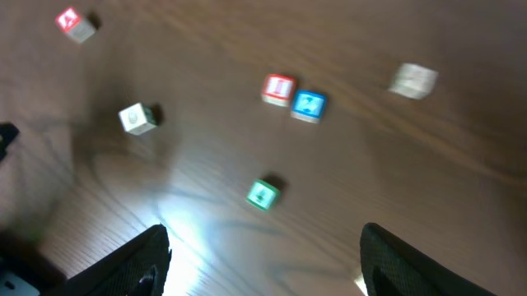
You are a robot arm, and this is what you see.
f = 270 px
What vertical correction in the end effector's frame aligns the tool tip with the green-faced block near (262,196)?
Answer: Down: 11.5 cm.
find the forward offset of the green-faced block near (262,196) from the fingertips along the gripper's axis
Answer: About 19.4 cm.
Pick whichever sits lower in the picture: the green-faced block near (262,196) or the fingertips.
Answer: The fingertips.
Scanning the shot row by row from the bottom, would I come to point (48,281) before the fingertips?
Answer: Yes.
